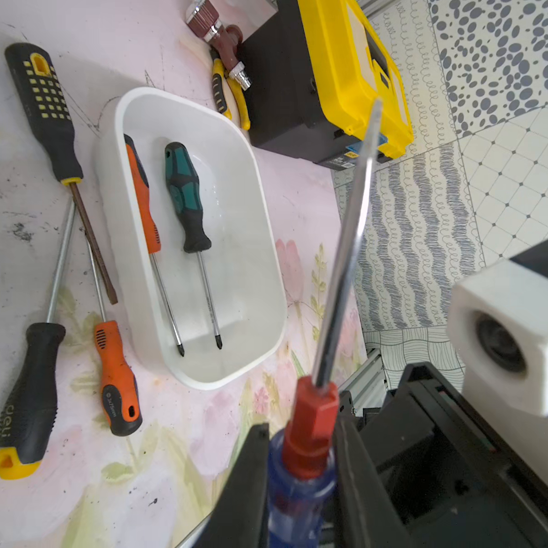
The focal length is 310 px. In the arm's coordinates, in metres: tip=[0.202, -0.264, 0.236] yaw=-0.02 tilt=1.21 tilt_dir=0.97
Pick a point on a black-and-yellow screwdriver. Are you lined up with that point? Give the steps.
Black-and-yellow screwdriver: pixel (32, 402)
Going straight down, the gripper lands at: (49, 430)
Gap right in the image ≈ -0.013 m
Gap up in the image ≈ 0.015 m
Image right, in the arm's axes = (cos(yaw), sin(yaw)) = (cos(-0.02), sin(-0.02)) = (1.000, -0.020)
Image up, in the arm's axes = (-sin(yaw), cos(yaw)) = (0.020, 1.000)
Move = gap right × image right + gap up × image up = -0.013 × (1.000, -0.020) + 0.015 × (0.020, 1.000) = (-0.013, 0.015) m
New position = tip + move = (0.202, -0.264) + (-0.013, 0.015) = (0.189, -0.249) m
Distance to move = √((-0.013)² + 0.015²) = 0.01985 m
Lined up (within 0.02 m)? 0.01985 < 0.02, so yes
